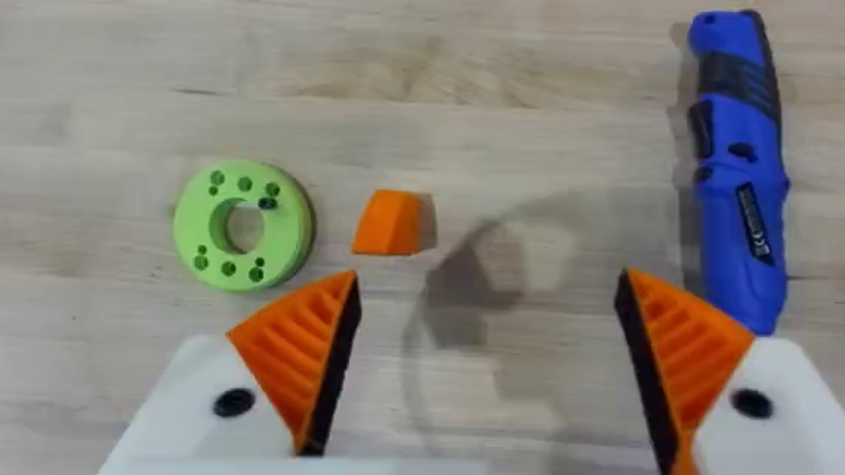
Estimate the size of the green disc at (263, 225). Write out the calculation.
Actual size ≈ 9.2 cm
Edge pixels: (173, 225), (312, 225)
Apparent size = 312 − 173 = 139 px
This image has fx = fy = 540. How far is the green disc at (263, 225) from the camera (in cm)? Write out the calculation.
Depth = focal length × actual size / apparent size = 540 × 9.2 / 139 = 35.7 cm
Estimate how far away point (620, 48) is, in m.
0.363
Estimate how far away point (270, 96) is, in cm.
37.7
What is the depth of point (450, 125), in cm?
37.0
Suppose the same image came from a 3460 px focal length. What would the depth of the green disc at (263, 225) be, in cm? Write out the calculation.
Depth = focal length × actual size / apparent size = 3460 × 9.2 / 139 = 229.0 cm
